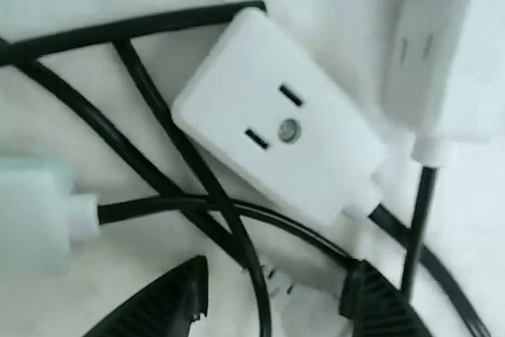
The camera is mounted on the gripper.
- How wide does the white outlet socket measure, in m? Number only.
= 0.029
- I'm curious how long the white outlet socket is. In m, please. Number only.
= 0.053
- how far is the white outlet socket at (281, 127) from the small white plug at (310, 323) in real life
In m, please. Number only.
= 0.065
